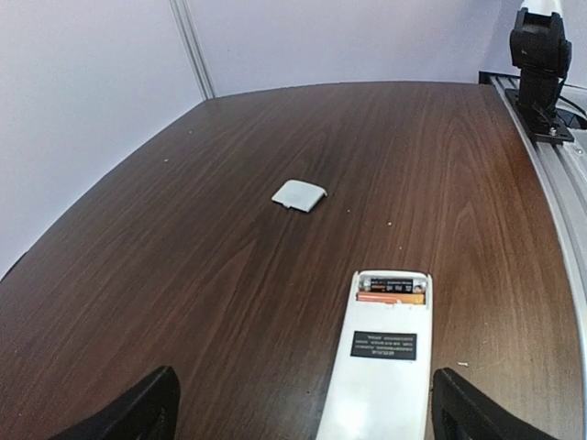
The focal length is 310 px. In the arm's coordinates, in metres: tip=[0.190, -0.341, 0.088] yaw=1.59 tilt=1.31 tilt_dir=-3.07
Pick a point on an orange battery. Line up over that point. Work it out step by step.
Orange battery: pixel (371, 297)
Where the gripper would land: (330, 429)
Offset right in the picture: about 0.031 m
Offset up in the picture: about 0.081 m
Picture right, in the arm's axes = (cos(yaw), sin(yaw)) = (cos(1.59), sin(1.59)) = (-0.019, 1.000)
Picture up, in the arm's axes = (-sin(yaw), cos(yaw)) = (-1.000, -0.019)
Move = offset right * picture right + offset up * picture up = 0.031 * (-0.019, 1.000) + 0.081 * (-1.000, -0.019) = (-0.082, 0.029) m
Target = tip + move = (0.190, -0.341) + (-0.082, 0.029) = (0.108, -0.312) m
Length of the move = sqrt((-0.082)^2 + 0.029^2) = 0.087 m
Lined up before moving (within 0.02 m)? 0.087 >= 0.02, so no
